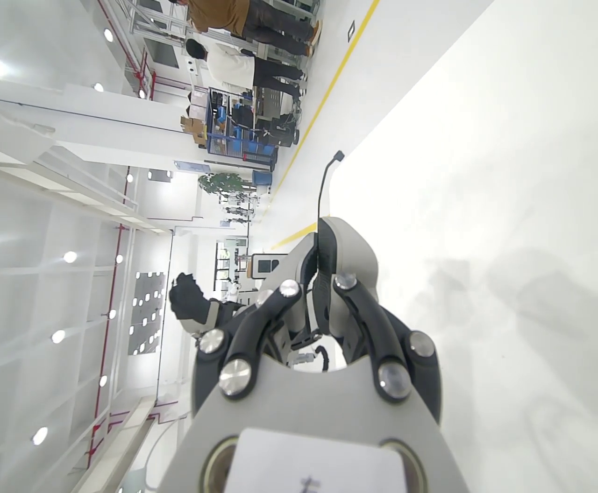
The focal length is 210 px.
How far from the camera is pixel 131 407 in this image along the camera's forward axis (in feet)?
17.366

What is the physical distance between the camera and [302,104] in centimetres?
341.8

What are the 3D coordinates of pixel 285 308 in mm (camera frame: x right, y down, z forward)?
(-12, 30, 80)

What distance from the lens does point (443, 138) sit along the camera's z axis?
10.86 inches

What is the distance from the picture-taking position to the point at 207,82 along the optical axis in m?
4.867

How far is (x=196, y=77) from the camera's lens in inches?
198.84

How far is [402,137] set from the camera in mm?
347

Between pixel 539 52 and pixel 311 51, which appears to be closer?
pixel 539 52

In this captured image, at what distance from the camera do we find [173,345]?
224.70 inches

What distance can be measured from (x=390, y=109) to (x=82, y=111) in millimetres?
5707

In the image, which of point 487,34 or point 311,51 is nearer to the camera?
point 487,34

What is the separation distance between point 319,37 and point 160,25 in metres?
2.403

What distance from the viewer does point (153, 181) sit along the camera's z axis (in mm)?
6179

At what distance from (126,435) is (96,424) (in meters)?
0.699

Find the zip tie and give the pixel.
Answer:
(339, 156)

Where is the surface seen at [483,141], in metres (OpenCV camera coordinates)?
(0.183, -0.098, 0.229)

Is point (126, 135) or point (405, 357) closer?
point (405, 357)

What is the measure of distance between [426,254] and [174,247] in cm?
748.7
